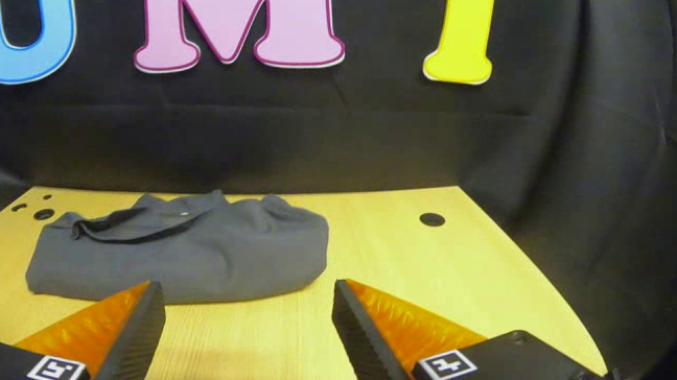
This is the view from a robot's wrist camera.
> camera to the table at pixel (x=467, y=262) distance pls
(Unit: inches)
approximately 23.2 in
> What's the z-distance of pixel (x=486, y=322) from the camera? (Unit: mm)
approximately 445 mm
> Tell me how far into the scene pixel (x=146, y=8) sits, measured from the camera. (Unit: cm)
approximately 43.4 cm
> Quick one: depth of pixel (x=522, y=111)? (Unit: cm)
approximately 76.9 cm
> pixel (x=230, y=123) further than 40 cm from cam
yes
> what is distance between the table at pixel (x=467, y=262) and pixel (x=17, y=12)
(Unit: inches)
approximately 41.4 in
